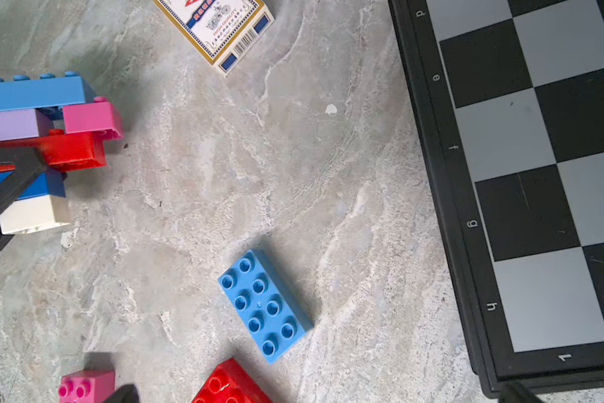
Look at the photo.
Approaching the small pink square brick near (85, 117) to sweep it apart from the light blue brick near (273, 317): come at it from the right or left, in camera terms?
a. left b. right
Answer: b. right
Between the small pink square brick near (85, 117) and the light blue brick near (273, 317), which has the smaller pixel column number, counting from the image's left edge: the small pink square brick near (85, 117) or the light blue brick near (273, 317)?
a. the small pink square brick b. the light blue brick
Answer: a. the small pink square brick
